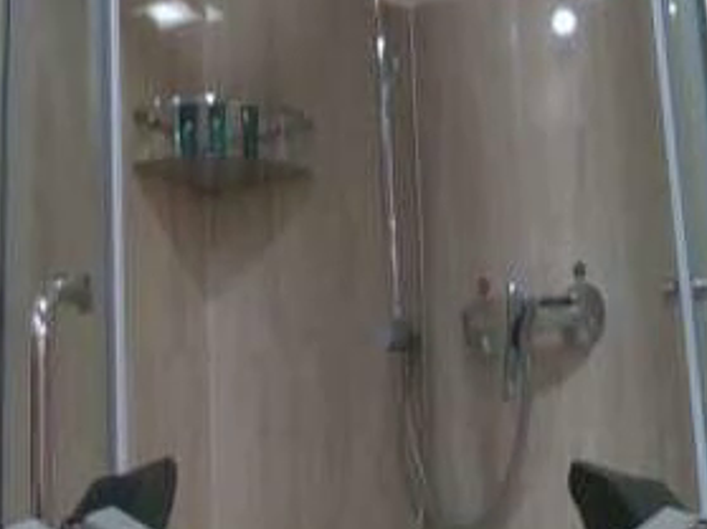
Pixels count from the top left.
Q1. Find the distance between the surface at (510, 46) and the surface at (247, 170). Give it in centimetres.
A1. Around 45.4 centimetres.

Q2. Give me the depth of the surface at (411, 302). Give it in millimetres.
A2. Its depth is about 1272 millimetres.

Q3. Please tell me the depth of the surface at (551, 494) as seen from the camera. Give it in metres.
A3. It's about 1.155 metres away.

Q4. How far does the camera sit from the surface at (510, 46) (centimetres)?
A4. The depth is 125.2 centimetres.

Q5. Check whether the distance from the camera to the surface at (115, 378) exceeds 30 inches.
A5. no

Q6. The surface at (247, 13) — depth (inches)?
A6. It's about 57.2 inches away.

